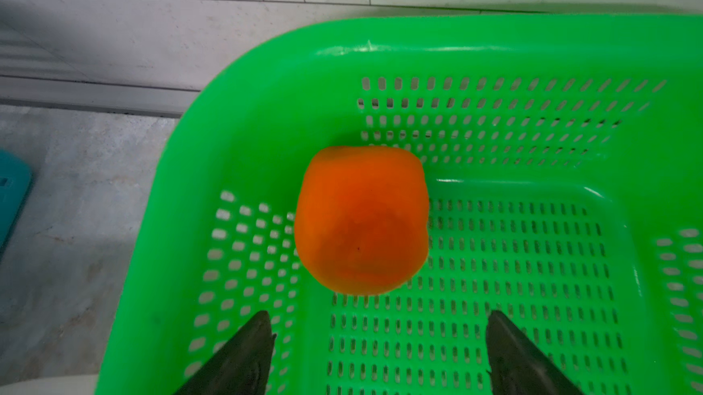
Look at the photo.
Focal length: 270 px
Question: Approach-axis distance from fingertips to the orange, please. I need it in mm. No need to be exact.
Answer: 41 millimetres

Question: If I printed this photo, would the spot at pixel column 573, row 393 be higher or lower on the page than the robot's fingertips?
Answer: lower

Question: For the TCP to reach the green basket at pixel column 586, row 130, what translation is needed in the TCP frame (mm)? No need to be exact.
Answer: right: 106 millimetres, then up: 42 millimetres, then forward: 68 millimetres

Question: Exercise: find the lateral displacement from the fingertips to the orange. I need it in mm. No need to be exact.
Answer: left: 6 millimetres

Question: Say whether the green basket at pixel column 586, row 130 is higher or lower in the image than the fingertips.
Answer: higher

